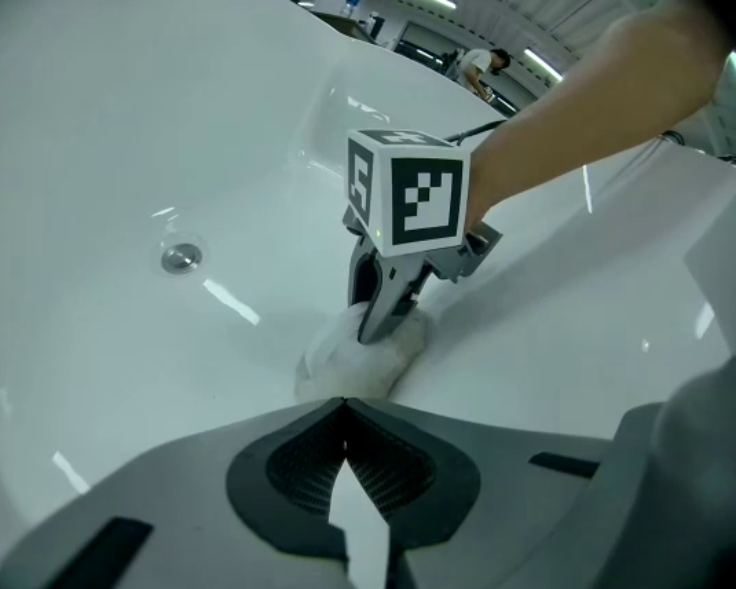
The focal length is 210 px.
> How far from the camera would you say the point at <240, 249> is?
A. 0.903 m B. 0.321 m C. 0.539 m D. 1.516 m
B
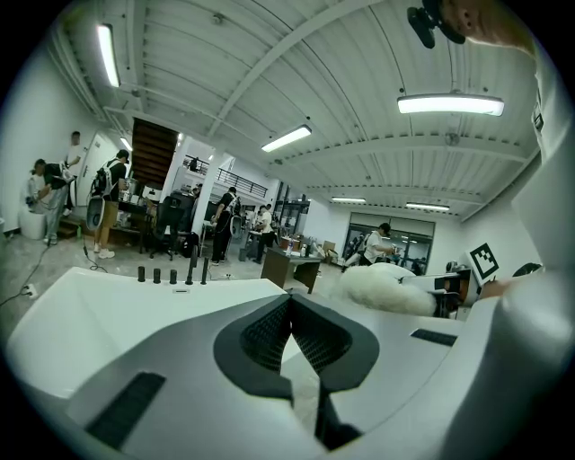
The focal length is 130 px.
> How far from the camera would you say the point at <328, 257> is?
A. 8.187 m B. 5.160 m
B
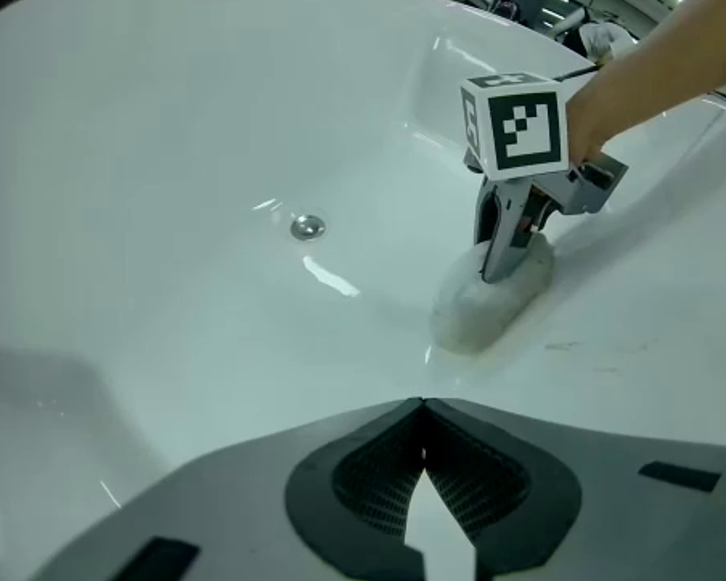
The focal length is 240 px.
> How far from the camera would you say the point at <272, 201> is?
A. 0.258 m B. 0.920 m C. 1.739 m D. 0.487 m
D
